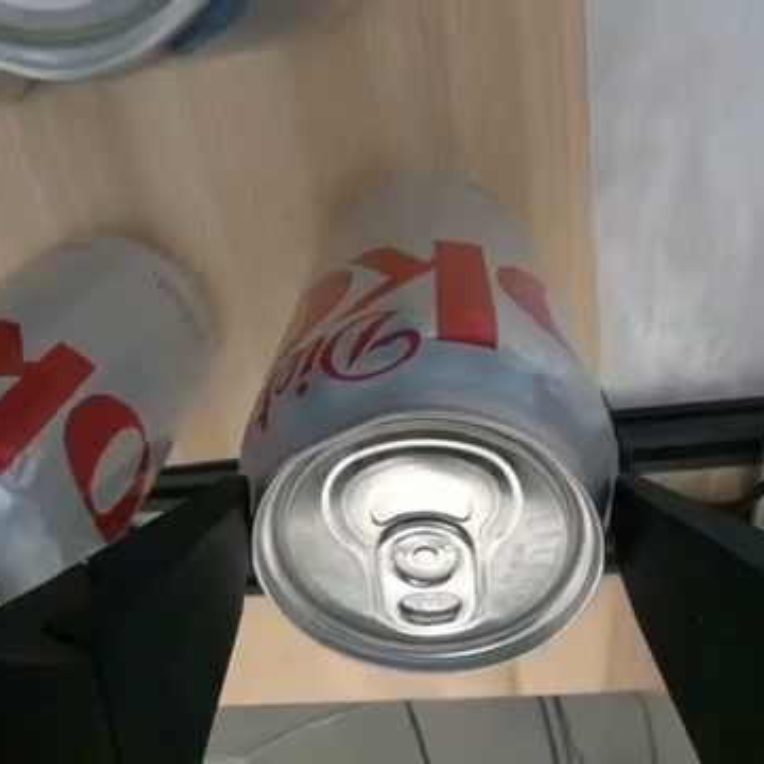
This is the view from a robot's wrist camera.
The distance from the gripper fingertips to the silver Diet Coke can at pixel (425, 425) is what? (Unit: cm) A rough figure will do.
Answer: That's about 2 centimeters.
